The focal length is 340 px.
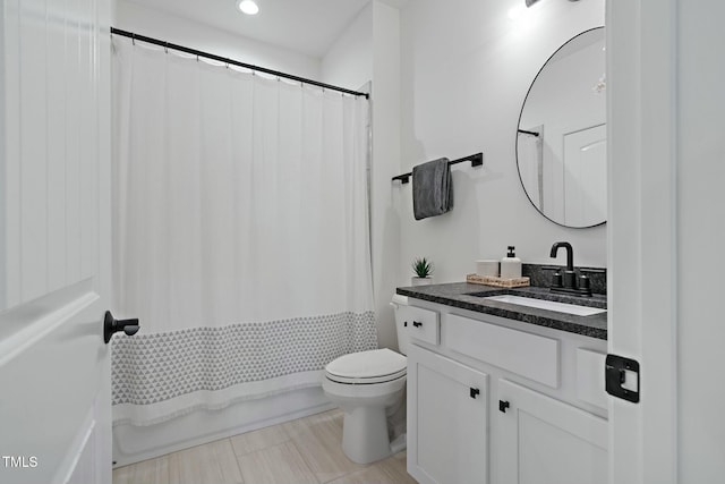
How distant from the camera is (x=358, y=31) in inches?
99.9

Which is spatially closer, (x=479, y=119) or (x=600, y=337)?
(x=600, y=337)

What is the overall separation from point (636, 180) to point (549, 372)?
2.23 feet

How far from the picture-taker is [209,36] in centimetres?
266

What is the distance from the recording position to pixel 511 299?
146 centimetres

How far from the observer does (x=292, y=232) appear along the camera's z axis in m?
2.19

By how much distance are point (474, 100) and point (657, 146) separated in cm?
160

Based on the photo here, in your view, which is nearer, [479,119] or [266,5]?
[479,119]

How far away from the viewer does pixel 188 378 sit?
6.20 ft

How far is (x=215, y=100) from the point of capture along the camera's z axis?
6.51 ft

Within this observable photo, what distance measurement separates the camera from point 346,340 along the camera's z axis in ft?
7.68

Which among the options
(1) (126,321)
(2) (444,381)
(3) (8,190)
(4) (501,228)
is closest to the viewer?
(3) (8,190)

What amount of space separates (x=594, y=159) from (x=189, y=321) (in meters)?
2.10

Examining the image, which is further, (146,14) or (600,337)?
(146,14)

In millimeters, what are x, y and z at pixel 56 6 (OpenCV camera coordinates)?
(-356, -274, 396)

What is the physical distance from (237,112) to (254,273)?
0.98 meters

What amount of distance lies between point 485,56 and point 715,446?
6.21 feet

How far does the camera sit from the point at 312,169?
2.26 m

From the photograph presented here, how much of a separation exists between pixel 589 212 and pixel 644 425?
1.10 meters

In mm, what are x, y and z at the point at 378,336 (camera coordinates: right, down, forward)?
(118, 674, 2441)

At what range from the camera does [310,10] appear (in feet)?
8.11

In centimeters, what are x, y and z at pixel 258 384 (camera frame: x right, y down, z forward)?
(-63, 87, 207)

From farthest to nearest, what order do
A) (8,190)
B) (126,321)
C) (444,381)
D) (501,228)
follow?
(501,228)
(444,381)
(126,321)
(8,190)
